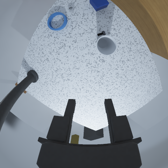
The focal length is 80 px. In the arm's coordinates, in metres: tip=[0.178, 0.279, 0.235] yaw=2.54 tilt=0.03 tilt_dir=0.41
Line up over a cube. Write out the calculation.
Cube: at (99, 4)
Where the gripper would land: (90, 56)
Gap right in the picture ~ 0.042 m
Gap up in the picture ~ 0.245 m
Picture right, in the arm's axes = (cos(yaw), sin(yaw)) = (cos(2.54), sin(2.54)) = (-0.824, 0.566)
Picture up, in the arm's axes = (-sin(yaw), cos(yaw)) = (-0.566, -0.824)
Move = gap right * picture right + gap up * picture up = 0.042 * (-0.824, 0.566) + 0.245 * (-0.566, -0.824) = (-0.173, -0.178) m
Target = tip + move = (0.178, 0.279) + (-0.173, -0.178) = (0.005, 0.101) m
Distance to move = sqrt((-0.173)**2 + (-0.178)**2) = 0.248 m
Lined up already (within 0.02 m)? 0.248 >= 0.02, so no
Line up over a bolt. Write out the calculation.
Bolt: at (102, 33)
Where the gripper would land: (90, 56)
Gap right in the picture ~ 0.054 m
Gap up in the picture ~ 0.115 m
Picture right, in the arm's axes = (cos(yaw), sin(yaw)) = (cos(2.54), sin(2.54)) = (-0.824, 0.566)
Picture up, in the arm's axes = (-sin(yaw), cos(yaw)) = (-0.566, -0.824)
Move = gap right * picture right + gap up * picture up = 0.054 * (-0.824, 0.566) + 0.115 * (-0.566, -0.824) = (-0.110, -0.064) m
Target = tip + move = (0.178, 0.279) + (-0.110, -0.064) = (0.068, 0.215) m
Distance to move = sqrt((-0.110)**2 + (-0.064)**2) = 0.127 m
Lined up already (within 0.02 m)? 0.127 >= 0.02, so no
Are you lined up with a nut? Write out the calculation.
Nut: at (72, 9)
Where the gripper would land: (90, 56)
Gap right in the picture ~ -0.072 m
Gap up in the picture ~ 0.241 m
Picture right, in the arm's axes = (cos(yaw), sin(yaw)) = (cos(2.54), sin(2.54)) = (-0.824, 0.566)
Picture up, in the arm's axes = (-sin(yaw), cos(yaw)) = (-0.566, -0.824)
Move = gap right * picture right + gap up * picture up = -0.072 * (-0.824, 0.566) + 0.241 * (-0.566, -0.824) = (-0.077, -0.239) m
Target = tip + move = (0.178, 0.279) + (-0.077, -0.239) = (0.101, 0.040) m
Distance to move = sqrt((-0.077)**2 + (-0.239)**2) = 0.251 m
Lined up (within 0.02 m)? 0.251 >= 0.02, so no
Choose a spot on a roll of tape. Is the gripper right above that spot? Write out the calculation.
Roll of tape: at (51, 18)
Where the gripper would land: (90, 56)
Gap right in the picture ~ -0.175 m
Gap up in the picture ~ 0.218 m
Picture right, in the arm's axes = (cos(yaw), sin(yaw)) = (cos(2.54), sin(2.54)) = (-0.824, 0.566)
Picture up, in the arm's axes = (-sin(yaw), cos(yaw)) = (-0.566, -0.824)
Move = gap right * picture right + gap up * picture up = -0.175 * (-0.824, 0.566) + 0.218 * (-0.566, -0.824) = (0.021, -0.279) m
Target = tip + move = (0.178, 0.279) + (0.021, -0.279) = (0.199, 0.000) m
Distance to move = sqrt(0.021**2 + (-0.279)**2) = 0.280 m
Lined up (within 0.02 m)? 0.280 >= 0.02, so no
